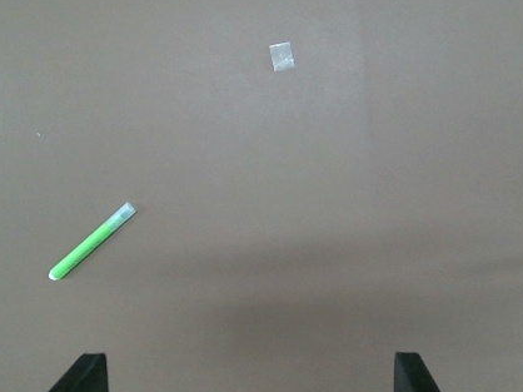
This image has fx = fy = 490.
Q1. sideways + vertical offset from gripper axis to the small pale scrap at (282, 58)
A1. Shift 9 mm to the right and 167 mm up.

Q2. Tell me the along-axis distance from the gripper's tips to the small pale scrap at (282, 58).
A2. Estimated 411 mm.

